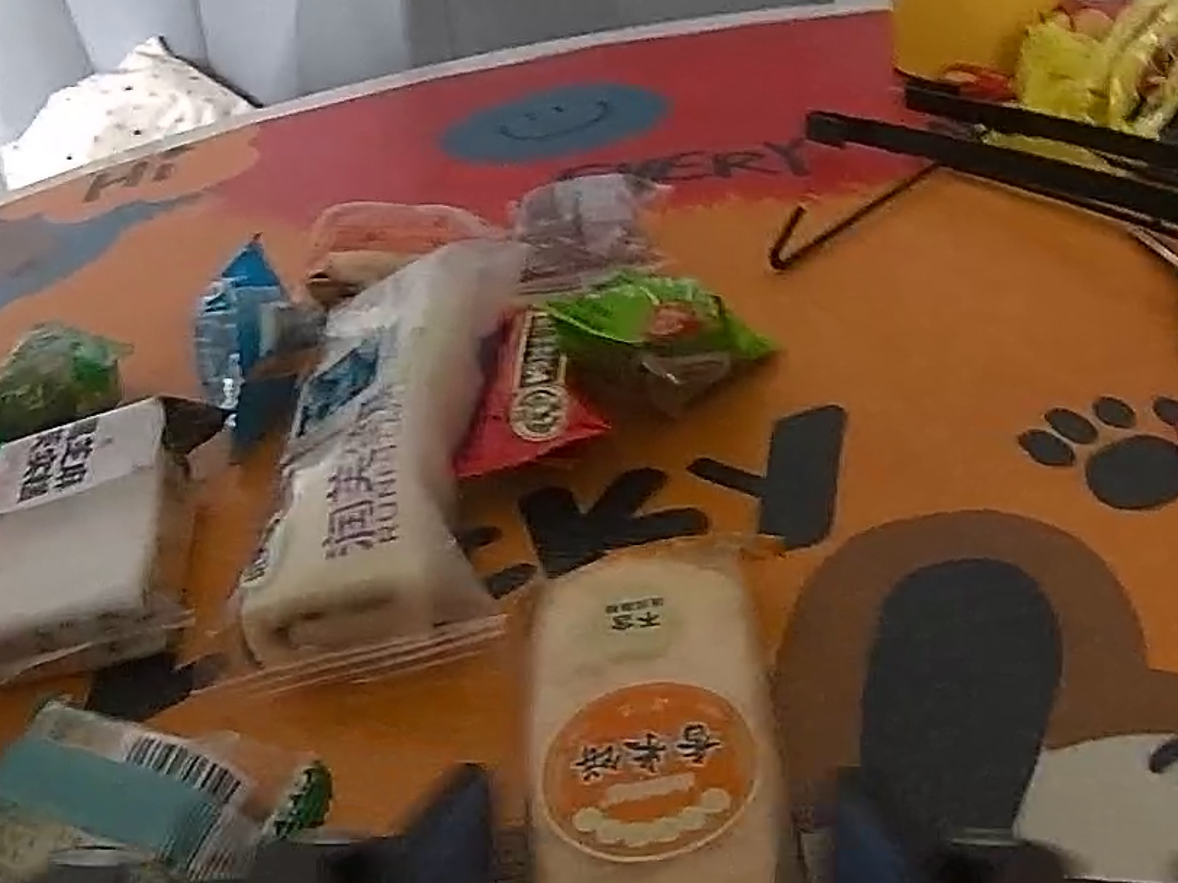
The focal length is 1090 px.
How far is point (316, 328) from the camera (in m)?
0.282
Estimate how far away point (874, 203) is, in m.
0.332
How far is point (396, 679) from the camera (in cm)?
20.6
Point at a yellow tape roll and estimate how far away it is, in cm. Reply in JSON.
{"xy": [962, 9], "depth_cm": 40.1}
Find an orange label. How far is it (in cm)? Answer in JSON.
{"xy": [647, 774], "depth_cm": 13.7}
